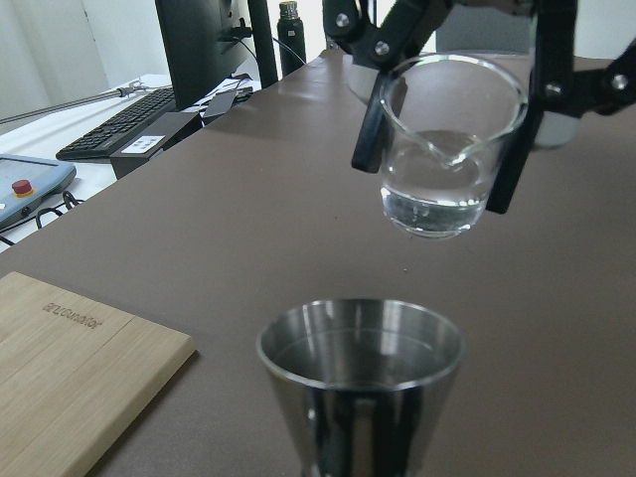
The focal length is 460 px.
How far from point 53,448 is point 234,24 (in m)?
0.928

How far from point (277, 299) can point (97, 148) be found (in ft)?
2.421

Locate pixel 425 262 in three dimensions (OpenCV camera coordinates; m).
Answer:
(0.109, 0.022, 0.470)

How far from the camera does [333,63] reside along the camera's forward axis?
3.708 feet

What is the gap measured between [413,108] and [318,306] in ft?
0.277

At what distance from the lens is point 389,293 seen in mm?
436

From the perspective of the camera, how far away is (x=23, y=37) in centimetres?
207.5

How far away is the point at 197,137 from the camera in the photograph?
2.586ft

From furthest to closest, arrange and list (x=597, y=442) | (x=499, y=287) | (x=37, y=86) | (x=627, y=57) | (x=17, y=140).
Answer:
(x=37, y=86)
(x=17, y=140)
(x=499, y=287)
(x=597, y=442)
(x=627, y=57)

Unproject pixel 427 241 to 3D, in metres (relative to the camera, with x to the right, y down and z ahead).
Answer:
(0.118, 0.001, 0.498)

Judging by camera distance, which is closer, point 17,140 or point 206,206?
point 206,206

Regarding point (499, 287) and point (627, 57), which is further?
point (499, 287)

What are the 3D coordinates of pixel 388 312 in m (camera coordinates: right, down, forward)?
(0.017, 0.018, 0.115)

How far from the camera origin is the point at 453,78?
0.509 feet

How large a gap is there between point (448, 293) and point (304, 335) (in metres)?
0.344

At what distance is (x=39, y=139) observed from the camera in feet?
3.613

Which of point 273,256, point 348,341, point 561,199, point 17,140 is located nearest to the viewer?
point 348,341

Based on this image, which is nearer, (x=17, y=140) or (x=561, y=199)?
(x=561, y=199)

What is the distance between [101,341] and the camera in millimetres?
387

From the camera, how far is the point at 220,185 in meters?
0.641

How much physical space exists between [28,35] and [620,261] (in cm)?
247.1

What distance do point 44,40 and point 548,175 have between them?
227.5 centimetres

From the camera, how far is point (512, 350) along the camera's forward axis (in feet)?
1.217
